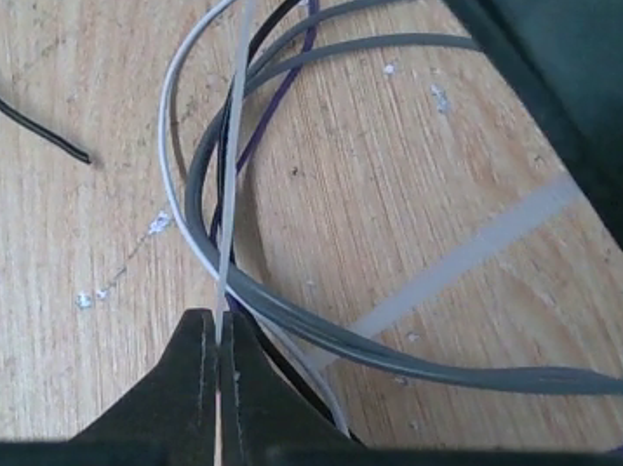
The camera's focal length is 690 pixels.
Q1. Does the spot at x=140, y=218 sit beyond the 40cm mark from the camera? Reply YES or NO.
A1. NO

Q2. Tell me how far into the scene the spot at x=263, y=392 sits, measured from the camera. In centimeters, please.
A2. 9.5

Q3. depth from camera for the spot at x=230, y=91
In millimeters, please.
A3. 191

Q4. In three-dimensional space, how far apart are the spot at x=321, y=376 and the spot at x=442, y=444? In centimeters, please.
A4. 3.3

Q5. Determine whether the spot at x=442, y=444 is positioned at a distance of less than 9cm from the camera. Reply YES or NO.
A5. NO

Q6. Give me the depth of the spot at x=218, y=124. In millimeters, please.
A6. 188

